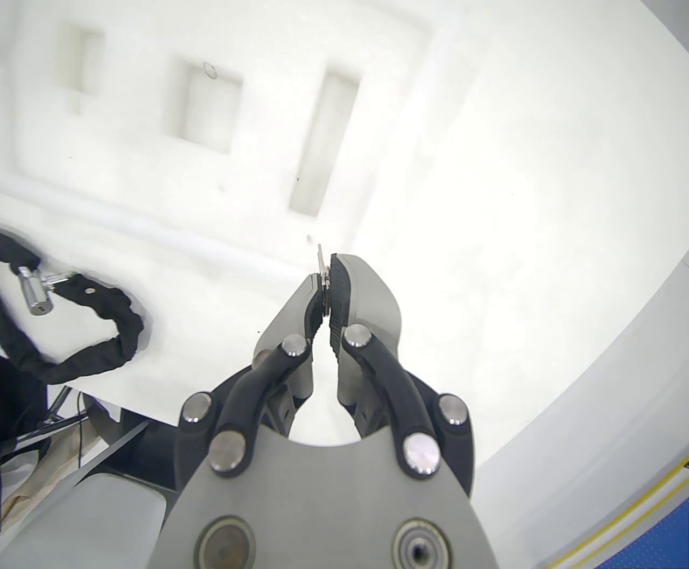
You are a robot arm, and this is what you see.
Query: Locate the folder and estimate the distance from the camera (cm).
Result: I can't tell, because I don't see any folder.
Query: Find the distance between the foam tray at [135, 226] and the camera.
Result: 19.4 centimeters
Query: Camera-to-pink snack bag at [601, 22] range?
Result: This image doesn't seem to have a pink snack bag in it.
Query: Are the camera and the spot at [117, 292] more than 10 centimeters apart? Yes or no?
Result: Yes
